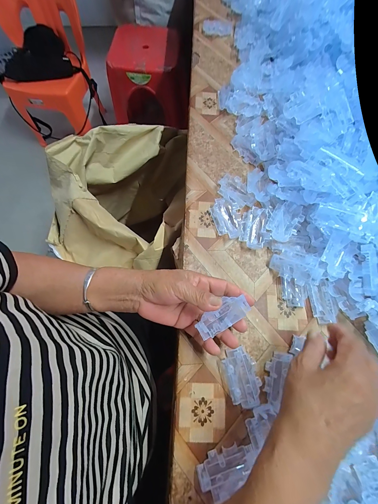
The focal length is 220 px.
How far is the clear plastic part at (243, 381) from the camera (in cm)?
28.1
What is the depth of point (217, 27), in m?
0.548
